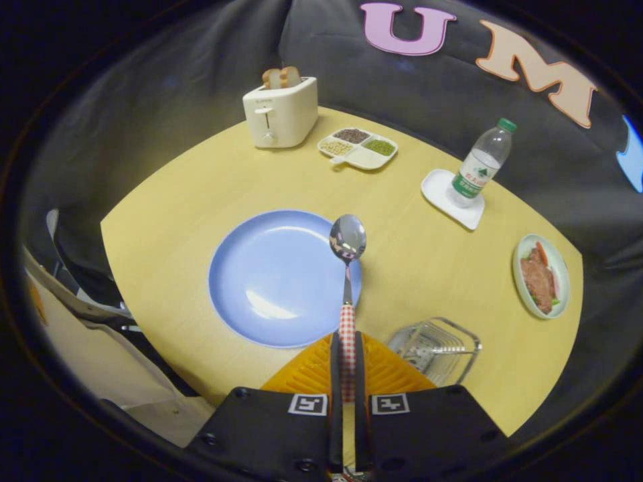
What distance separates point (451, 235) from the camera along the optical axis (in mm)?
343

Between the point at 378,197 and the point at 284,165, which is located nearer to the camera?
the point at 378,197

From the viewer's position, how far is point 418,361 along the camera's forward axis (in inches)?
9.03

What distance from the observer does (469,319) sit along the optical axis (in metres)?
0.26

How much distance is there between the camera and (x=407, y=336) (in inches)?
9.57

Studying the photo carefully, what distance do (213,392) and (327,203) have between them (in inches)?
16.11

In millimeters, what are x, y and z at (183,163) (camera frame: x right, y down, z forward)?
(-397, -251, 494)

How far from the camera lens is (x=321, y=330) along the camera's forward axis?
0.25 metres

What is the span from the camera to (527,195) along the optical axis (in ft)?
1.40

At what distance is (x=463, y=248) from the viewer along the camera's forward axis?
0.33 m

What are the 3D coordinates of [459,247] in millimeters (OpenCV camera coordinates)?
(239, 11, 330)

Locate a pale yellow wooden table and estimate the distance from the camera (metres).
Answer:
(183, 201), 0.409 metres

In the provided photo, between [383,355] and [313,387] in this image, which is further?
[383,355]

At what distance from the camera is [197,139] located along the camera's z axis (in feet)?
2.31

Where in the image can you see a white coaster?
(452,197)

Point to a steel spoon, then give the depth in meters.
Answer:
[347, 255], 0.196 meters

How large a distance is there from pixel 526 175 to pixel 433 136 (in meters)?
0.32

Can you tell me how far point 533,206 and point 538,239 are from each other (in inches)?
9.84

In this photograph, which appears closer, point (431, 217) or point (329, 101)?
point (431, 217)

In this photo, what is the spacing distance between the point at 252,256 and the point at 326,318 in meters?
0.15
